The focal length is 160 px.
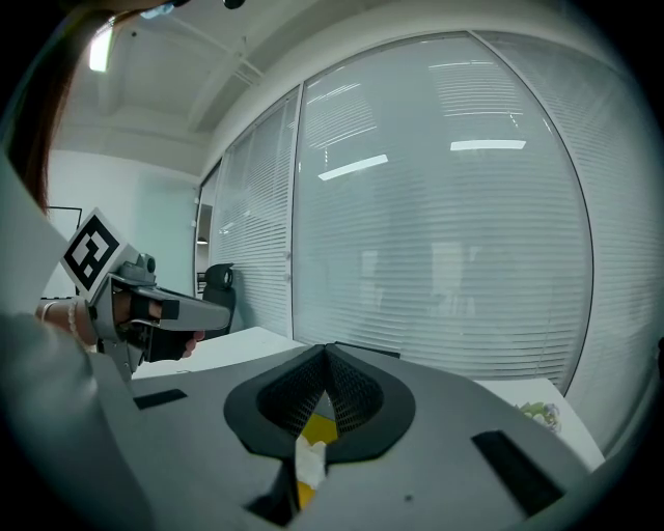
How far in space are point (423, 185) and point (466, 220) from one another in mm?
156

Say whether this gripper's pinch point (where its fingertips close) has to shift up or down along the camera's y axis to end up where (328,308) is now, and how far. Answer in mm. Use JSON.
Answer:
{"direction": "down", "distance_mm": 103}

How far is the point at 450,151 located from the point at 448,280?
0.38m

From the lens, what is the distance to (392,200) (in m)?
0.44

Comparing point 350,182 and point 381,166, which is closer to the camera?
point 381,166

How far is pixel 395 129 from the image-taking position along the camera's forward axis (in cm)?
42.0

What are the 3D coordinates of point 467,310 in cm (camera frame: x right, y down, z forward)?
(35.6, 11.7, 32.9)

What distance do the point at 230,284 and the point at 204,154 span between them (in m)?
2.41

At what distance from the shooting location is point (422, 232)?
0.40 meters

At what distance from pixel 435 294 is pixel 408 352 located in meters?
0.19

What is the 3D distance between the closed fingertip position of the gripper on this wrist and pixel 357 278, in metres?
0.41

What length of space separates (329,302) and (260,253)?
1.555 ft

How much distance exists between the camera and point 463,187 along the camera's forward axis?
12.96 inches

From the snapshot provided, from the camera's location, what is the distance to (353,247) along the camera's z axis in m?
0.51

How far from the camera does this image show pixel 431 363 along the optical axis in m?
0.37

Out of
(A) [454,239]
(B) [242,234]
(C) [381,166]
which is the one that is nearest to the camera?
(A) [454,239]

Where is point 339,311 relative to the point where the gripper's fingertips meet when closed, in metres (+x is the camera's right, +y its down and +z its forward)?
(0.033, 0.108, 0.432)

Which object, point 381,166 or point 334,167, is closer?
point 381,166

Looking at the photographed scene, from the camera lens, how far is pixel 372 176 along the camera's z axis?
18.61 inches

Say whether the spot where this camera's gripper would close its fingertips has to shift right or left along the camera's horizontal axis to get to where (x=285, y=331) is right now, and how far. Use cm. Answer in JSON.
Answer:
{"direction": "left", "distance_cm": 20.5}

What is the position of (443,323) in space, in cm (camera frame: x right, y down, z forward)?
(30.4, 15.6, 36.2)

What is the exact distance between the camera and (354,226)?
0.51 m

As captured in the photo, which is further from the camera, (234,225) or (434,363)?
(234,225)

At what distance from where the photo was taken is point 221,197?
116.1 centimetres

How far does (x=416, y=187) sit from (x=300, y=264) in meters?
0.50

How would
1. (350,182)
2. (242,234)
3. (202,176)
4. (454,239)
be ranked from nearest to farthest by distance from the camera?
1. (454,239)
2. (350,182)
3. (242,234)
4. (202,176)

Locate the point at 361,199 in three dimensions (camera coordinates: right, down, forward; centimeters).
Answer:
(9.8, -22.3, 49.6)
